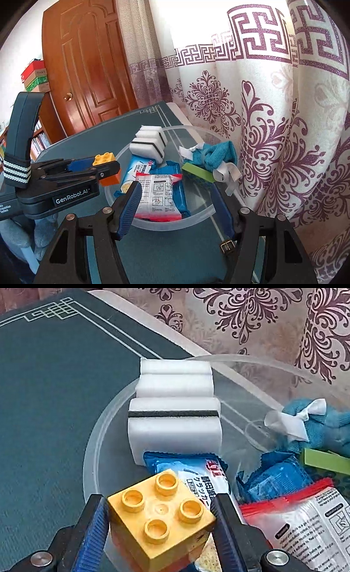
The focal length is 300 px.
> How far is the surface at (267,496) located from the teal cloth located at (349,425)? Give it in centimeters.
8.5 centimeters
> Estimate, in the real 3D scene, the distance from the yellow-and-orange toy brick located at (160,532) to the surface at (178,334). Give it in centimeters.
29.9 centimeters
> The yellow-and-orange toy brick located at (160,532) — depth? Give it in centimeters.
10.4 centimeters
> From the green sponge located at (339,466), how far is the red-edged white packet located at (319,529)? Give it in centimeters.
7.2 centimeters
